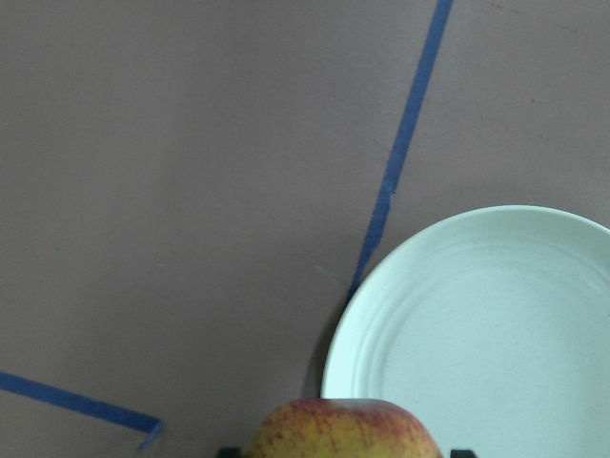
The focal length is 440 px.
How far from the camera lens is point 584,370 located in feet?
0.898

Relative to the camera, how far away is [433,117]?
11.49 inches

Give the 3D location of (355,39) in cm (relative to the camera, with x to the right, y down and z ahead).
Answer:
(3.3, -12.5, 29.4)

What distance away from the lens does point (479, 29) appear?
300 mm

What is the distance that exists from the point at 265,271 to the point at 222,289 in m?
0.029

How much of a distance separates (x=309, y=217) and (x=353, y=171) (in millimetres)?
41

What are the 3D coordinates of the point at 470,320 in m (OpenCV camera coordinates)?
(0.101, 0.057, 0.272)

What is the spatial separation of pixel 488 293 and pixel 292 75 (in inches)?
7.38

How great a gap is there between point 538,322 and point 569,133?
129 mm

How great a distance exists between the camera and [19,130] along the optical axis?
0.280 meters

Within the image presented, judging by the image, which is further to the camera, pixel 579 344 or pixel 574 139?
pixel 574 139

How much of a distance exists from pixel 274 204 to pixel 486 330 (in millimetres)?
154

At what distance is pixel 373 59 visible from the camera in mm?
294

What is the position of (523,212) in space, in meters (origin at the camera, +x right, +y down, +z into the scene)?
(0.127, -0.009, 0.258)

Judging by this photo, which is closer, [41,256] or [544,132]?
[41,256]

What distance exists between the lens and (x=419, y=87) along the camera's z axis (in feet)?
0.961

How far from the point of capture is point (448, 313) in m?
0.271

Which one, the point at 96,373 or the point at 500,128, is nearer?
the point at 96,373

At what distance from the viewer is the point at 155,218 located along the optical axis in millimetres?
279

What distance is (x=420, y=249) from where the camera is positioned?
255mm

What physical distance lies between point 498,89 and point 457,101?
0.096ft
